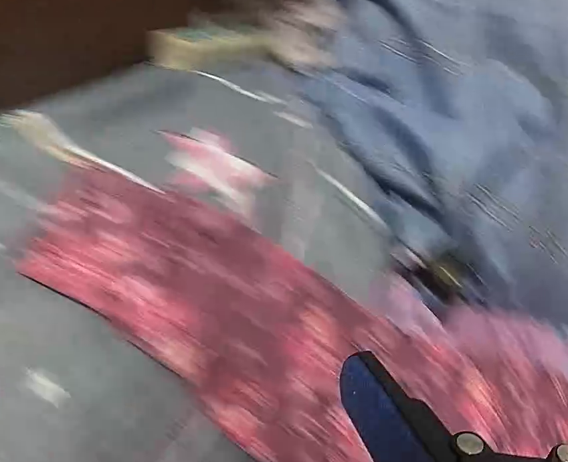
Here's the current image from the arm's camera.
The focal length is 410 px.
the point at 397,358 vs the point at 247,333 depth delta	6.9 centimetres
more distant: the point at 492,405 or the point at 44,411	the point at 492,405
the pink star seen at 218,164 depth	31.6 centimetres
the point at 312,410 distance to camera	25.3 centimetres
